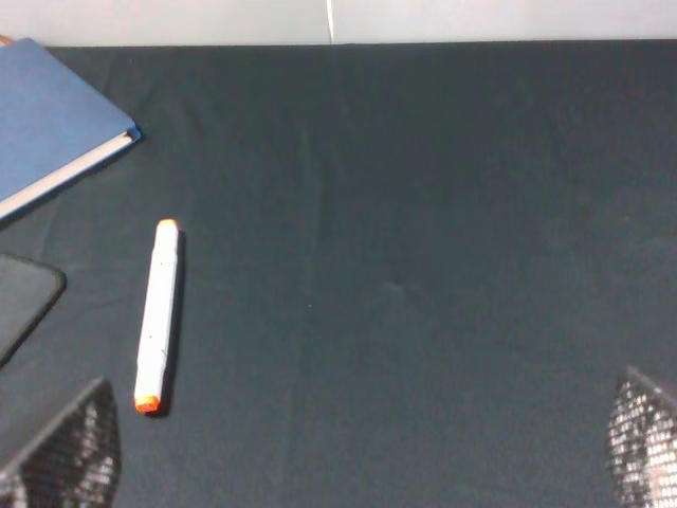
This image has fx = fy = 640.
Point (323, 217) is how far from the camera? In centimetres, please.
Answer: Roughly 49.7 centimetres from the viewpoint.
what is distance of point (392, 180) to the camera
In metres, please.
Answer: About 0.519 metres.
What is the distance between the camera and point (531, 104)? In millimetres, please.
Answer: I'd estimate 569 millimetres.
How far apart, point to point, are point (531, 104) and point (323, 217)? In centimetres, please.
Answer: Around 22.3 centimetres, point to point.
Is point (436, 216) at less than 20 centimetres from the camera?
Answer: No.
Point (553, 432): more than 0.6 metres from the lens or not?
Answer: No.
